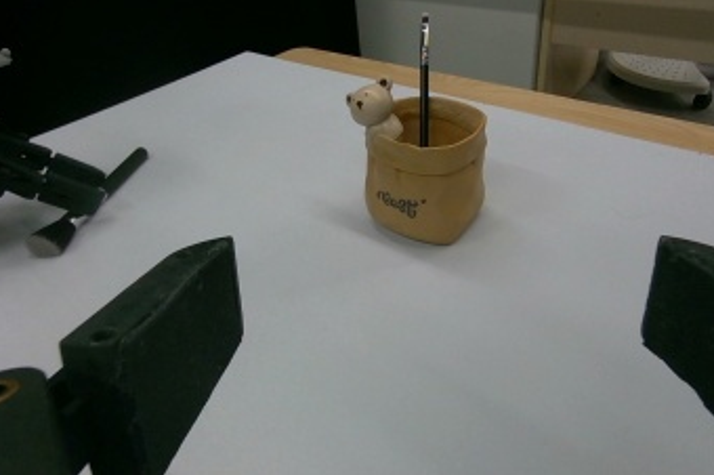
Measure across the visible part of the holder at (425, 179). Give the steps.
Real size ≈ 7.4 cm
Edges: (368, 168), (482, 172)
Apparent size = √((482 − 368)² + (172 − 168)²) = 114 px
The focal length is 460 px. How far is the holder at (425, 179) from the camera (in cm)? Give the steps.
Depth = focal length × real size / apparent size = 460 × 7.4 / 114 = 29.9 cm
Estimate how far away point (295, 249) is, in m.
0.323
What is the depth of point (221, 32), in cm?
131.8
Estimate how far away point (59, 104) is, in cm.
106.1
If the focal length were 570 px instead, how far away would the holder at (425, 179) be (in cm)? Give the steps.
Depth = focal length × real size / apparent size = 570 × 7.4 / 114 = 37.0 cm
